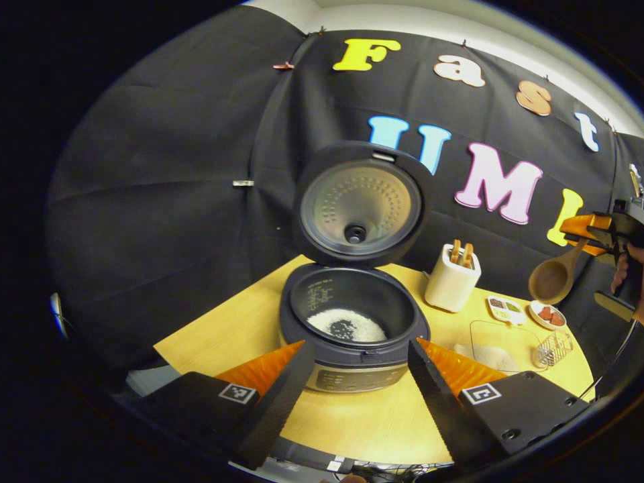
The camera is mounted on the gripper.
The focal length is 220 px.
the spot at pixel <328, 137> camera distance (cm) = 84.4
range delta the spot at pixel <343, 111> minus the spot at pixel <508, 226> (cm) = 18.7
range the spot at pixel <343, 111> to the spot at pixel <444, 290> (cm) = 91.1
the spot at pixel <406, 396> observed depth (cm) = 25.1
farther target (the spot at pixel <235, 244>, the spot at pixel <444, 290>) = spot at pixel <235, 244>
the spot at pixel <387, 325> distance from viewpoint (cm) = 34.9
